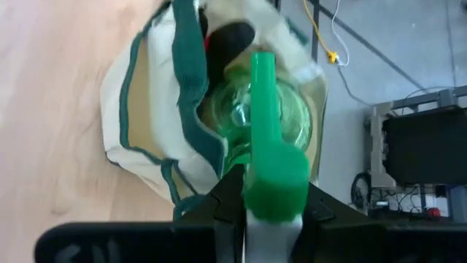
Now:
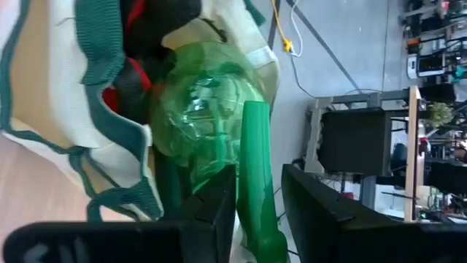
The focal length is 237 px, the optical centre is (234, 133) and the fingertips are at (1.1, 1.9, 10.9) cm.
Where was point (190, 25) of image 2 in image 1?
[243, 54]
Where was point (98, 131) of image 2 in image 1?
[188, 144]
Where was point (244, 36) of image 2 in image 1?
[290, 57]
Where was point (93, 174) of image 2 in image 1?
[179, 183]
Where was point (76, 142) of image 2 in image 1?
[168, 154]
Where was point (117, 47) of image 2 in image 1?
[200, 72]
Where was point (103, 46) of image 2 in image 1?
[192, 73]
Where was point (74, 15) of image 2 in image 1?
[171, 55]
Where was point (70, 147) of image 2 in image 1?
[163, 159]
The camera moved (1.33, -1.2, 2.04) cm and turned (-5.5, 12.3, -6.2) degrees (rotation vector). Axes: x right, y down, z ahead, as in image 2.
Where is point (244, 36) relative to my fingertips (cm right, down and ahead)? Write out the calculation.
Match in image 1: (290, 57)
Lens distortion: small
Corrected for the turn = (290, 57) rotated by (5.5, -12.3, 6.2) degrees = (248, 38)
Shift in x = 248 - 244 = 4 px, too small to triangulate
Estimated depth: about 17.8 cm
Right of the camera = (x - centre x) * depth / focal length = (244 - 234) * 17.8 / 237 = 0.8 cm
Down from the camera = (y - centre y) * depth / focal length = (36 - 133) * 17.8 / 237 = -7.3 cm
From the fingertips = (right, down, depth) - fingertips = (0.8, -7.3, 17.8) - (1.1, 1.9, 10.9) = (-0.3, -9.2, 6.9) cm
Would closing now pinch that exact spot? no
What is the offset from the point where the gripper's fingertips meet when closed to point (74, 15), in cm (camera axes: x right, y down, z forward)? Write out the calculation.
Match in image 1: (171, 55)
Lens distortion: small
Corrected for the turn = (171, 55) rotated by (5.5, -12.3, 6.2) degrees = (120, 11)
Shift in x = 120 - 74 = 46 px
Pixels from centre = 120 - 234 = -114 px
Depth = (focal length * move right - pixels from centre * move ahead) / shift = (237 * 1.33 - (-114) * 2.04) / 46 = (315.21 - (-232.56)) / 46 = 547.77 / 46 = 11.9 cm
Right of the camera: about -8.2 cm
Down from the camera: about -6.0 cm
From the fingertips = (right, down, depth) - fingertips = (-8.2, -6.0, 11.9) - (1.1, 1.9, 10.9) = (-9.3, -7.9, 1.0) cm
Would closing now pinch that exact spot? no
